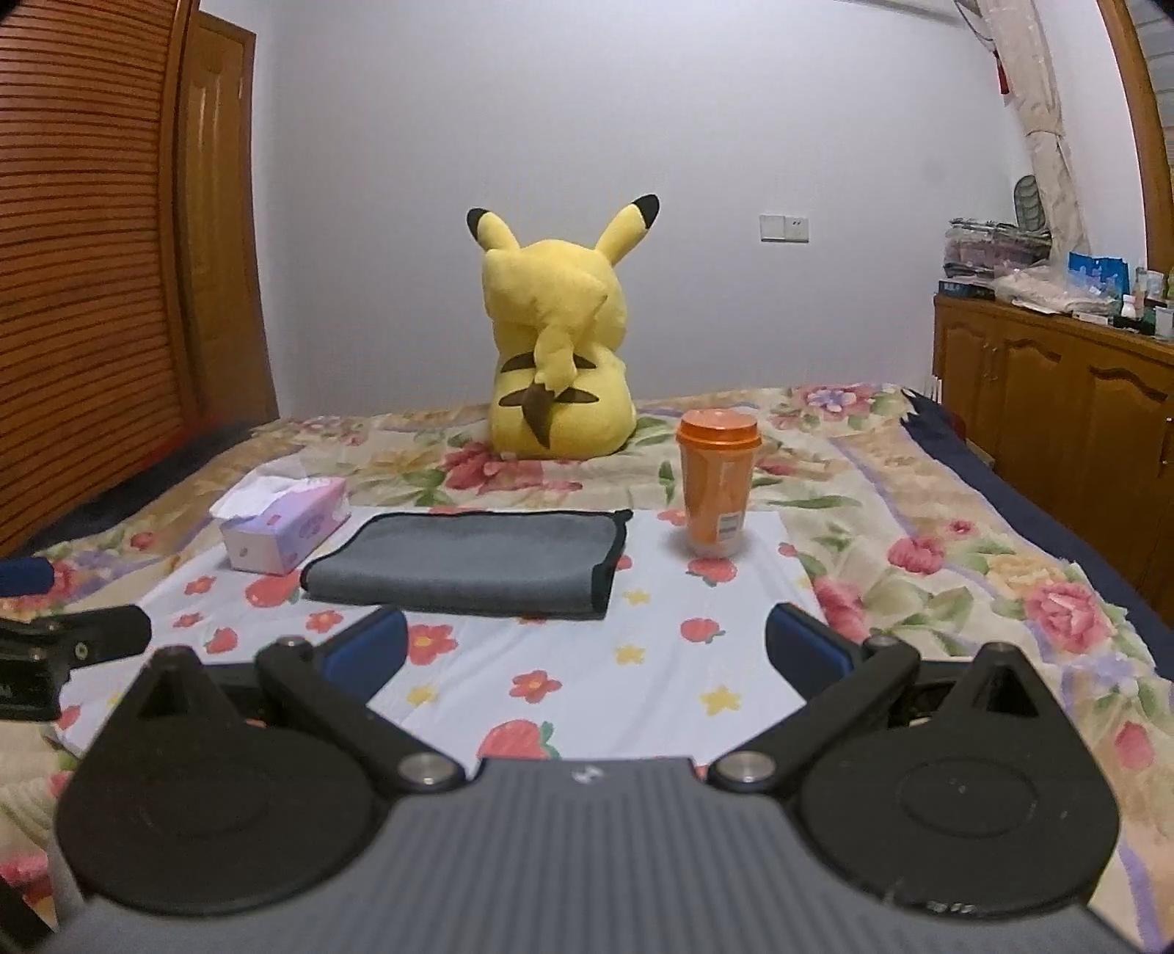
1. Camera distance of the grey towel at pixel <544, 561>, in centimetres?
From the lens, the grey towel at pixel <544, 561> is about 51.2 centimetres away.
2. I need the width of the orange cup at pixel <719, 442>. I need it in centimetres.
Width-wise, the orange cup at pixel <719, 442> comes in at 6.5 centimetres.
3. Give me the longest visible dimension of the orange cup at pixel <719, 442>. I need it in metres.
At its longest, the orange cup at pixel <719, 442> measures roughly 0.144 metres.
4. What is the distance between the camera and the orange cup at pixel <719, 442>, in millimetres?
The camera sees the orange cup at pixel <719, 442> at a depth of 480 millimetres.
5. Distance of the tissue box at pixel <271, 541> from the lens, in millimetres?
The tissue box at pixel <271, 541> appears at a camera distance of 501 millimetres.
